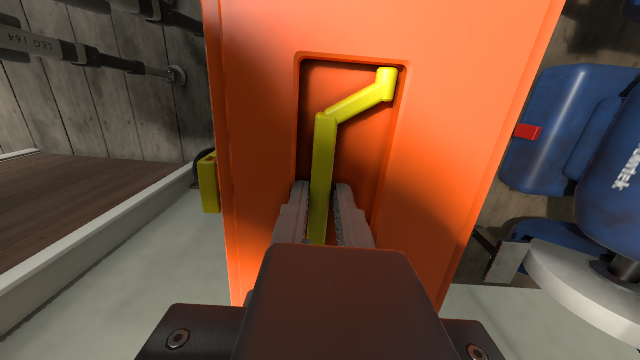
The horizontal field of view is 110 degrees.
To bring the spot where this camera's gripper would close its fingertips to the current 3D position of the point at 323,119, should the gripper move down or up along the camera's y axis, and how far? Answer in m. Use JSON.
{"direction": "up", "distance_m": 0.045}

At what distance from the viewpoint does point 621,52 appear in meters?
0.27

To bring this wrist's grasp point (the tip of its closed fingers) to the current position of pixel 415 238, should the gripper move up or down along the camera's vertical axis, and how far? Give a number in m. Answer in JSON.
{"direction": "down", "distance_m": 0.035}

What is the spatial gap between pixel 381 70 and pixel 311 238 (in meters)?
0.12

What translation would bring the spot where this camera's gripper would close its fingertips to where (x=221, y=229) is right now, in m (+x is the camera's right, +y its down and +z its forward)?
(-0.393, 0.188, 0.734)

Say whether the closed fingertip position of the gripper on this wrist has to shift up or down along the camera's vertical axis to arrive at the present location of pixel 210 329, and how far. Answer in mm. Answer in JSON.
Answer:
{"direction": "down", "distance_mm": 25}

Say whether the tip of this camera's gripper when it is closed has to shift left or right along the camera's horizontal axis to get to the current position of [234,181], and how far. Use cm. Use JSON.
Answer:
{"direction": "left", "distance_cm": 5.8}

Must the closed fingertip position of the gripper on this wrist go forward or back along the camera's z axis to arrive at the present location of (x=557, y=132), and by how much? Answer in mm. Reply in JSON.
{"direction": "forward", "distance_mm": 82}

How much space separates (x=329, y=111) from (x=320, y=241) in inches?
3.71

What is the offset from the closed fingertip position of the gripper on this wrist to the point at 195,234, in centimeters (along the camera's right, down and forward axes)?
(-47.4, 19.8, 69.3)

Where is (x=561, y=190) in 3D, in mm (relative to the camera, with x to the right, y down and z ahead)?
(294, 13, 276)

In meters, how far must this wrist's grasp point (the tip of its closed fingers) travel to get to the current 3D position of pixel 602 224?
0.27

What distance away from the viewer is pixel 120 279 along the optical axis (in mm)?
652

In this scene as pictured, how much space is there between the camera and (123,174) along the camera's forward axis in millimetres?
1051

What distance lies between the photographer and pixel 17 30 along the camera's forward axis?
46.1 cm

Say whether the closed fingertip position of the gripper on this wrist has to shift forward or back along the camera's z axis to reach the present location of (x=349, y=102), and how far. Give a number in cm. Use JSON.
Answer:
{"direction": "back", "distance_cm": 3.5}

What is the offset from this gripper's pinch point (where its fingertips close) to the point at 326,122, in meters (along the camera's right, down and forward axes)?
(0.003, -0.044, -0.032)

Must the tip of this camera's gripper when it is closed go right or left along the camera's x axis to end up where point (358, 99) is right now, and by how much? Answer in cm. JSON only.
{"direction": "right", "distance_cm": 2.2}

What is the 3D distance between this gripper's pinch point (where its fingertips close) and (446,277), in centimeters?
12.9
